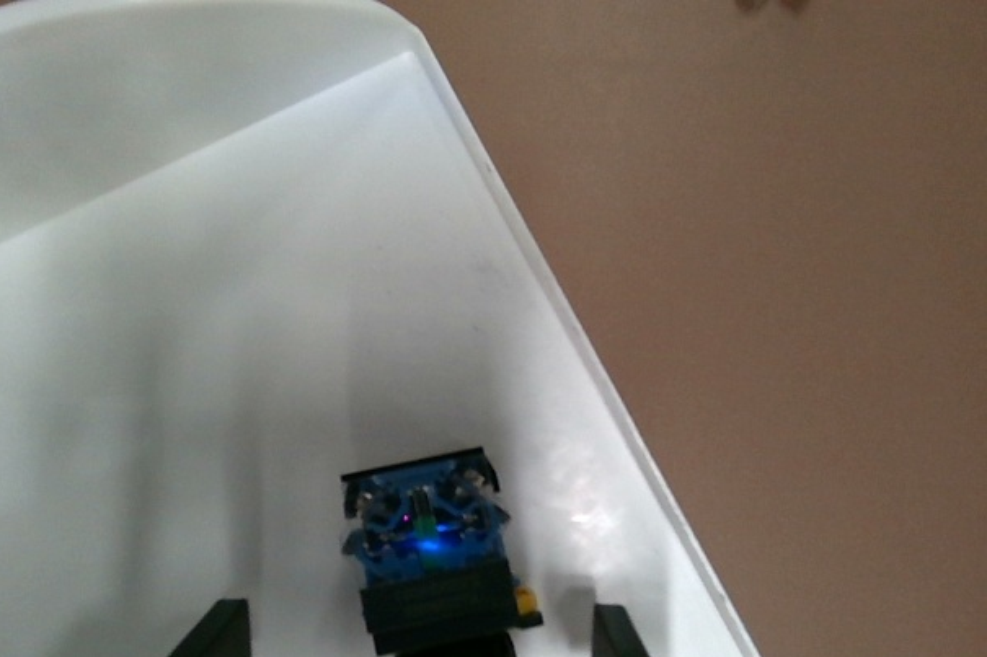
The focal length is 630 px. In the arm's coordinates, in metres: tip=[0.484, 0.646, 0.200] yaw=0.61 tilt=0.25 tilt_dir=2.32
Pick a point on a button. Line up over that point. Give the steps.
Button: at (433, 594)
Spot straight below the gripper: (427, 623)
Offset right in the image ≈ 0.004 m
Offset up in the image ≈ 0.012 m
Image right, in the arm's axes = (cos(yaw), sin(yaw)) = (cos(0.61), sin(0.61)) = (0.820, 0.573)
Image up, in the arm's axes = (-sin(yaw), cos(yaw)) = (-0.573, 0.820)
Move = offset right · image right + offset up · image up = 0.004 · (0.820, 0.573) + 0.012 · (-0.573, 0.820) = (-0.004, 0.012) m
Goal = tip + move = (0.484, 0.646) + (-0.004, 0.012) = (0.480, 0.658) m
Distance to move = √((-0.004)² + 0.012²) = 0.013 m
Already lined up (within 0.02 m)? 0.013 < 0.02, so yes
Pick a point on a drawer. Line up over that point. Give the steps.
Drawer: at (190, 326)
Spot straight below the gripper: (427, 623)
Offset right in the image ≈ -0.065 m
Offset up in the image ≈ 0.080 m
Image right, in the arm's axes = (cos(yaw), sin(yaw)) = (cos(0.61), sin(0.61)) = (0.820, 0.573)
Image up, in the arm's axes = (-sin(yaw), cos(yaw)) = (-0.573, 0.820)
Move = offset right · image right + offset up · image up = -0.065 · (0.820, 0.573) + 0.080 · (-0.573, 0.820) = (-0.099, 0.028) m
Goal = tip + move = (0.484, 0.646) + (-0.099, 0.028) = (0.385, 0.674) m
Distance to move = √((-0.099)² + 0.028²) = 0.103 m
Already lined up (within 0.02 m)? 0.103 ≥ 0.02, so no
